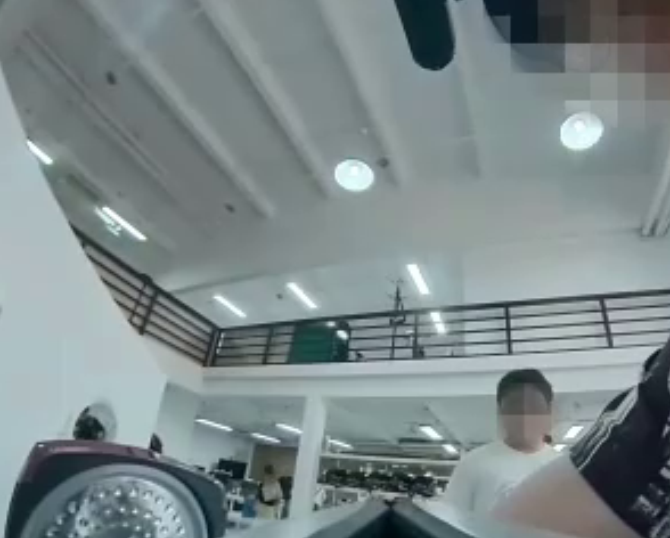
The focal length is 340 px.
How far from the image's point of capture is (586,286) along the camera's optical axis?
4142 mm

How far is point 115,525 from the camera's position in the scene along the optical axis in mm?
297

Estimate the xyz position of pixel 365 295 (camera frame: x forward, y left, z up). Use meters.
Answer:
(8.066, -0.715, -0.605)

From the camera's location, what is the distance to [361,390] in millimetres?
4302

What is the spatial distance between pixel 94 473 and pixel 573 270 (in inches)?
218.74

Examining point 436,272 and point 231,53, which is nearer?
point 231,53

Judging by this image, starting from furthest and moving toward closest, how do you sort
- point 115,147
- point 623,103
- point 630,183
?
point 115,147, point 630,183, point 623,103

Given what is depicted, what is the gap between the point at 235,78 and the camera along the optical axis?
17.219 feet

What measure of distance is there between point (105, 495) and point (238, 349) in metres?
6.168

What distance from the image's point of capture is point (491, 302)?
15.300ft

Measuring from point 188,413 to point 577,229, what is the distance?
323.70 inches

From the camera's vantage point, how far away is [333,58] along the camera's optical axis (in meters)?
4.811

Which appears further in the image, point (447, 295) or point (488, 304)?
point (447, 295)

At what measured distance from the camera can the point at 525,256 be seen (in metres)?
4.924

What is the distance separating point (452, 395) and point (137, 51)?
6717 millimetres

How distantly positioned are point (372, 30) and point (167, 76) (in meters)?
3.244

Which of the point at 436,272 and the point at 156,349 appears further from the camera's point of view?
the point at 436,272

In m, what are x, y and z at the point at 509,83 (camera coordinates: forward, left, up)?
(4.218, -2.281, 2.641)

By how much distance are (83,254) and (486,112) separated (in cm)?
527.0

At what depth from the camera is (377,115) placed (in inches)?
199.27

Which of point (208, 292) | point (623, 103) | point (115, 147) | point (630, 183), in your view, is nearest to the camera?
point (623, 103)

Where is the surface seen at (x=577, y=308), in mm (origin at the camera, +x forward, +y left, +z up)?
(3982, -3277, -444)

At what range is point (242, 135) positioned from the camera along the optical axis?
6.057 m
